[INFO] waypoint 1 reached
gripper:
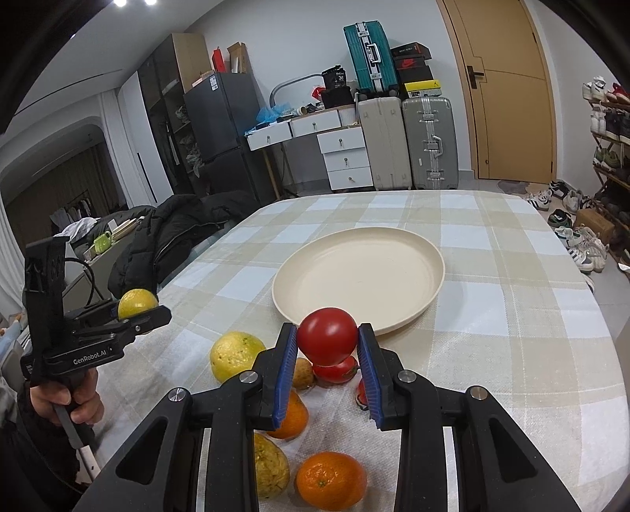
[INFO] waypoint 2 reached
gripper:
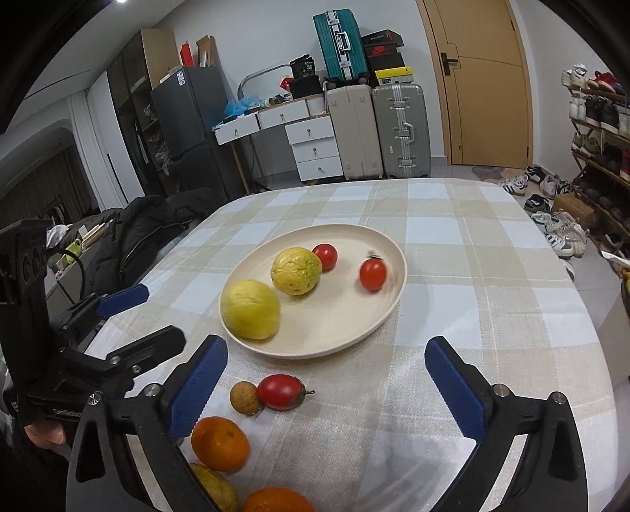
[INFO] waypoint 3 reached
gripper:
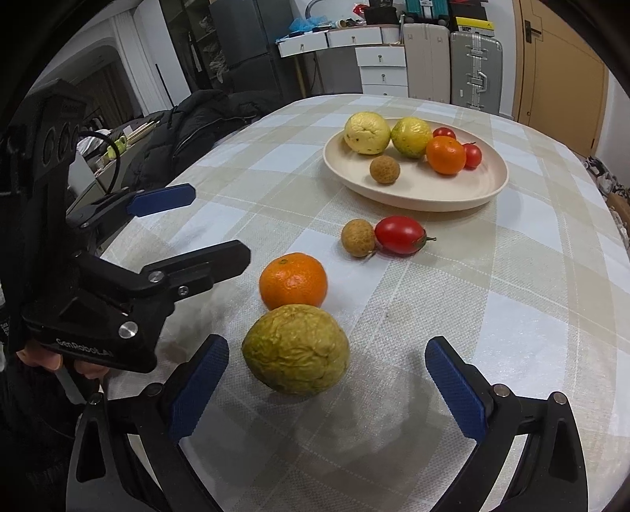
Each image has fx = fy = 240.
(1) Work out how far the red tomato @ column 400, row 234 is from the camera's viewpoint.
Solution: Looks like 158 mm.
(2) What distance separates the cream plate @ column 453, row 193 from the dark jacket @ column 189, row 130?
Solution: That's roughly 779 mm.
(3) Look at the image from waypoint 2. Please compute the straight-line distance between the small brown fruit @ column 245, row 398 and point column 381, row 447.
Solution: I get 105 mm.
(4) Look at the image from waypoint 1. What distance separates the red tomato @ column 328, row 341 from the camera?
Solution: 107 mm or so.
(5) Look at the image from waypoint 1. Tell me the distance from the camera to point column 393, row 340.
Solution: 215 mm or so.
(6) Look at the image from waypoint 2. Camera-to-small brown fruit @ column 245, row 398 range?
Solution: Its depth is about 157 mm.
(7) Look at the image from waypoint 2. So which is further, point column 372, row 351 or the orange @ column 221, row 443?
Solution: Probably point column 372, row 351.
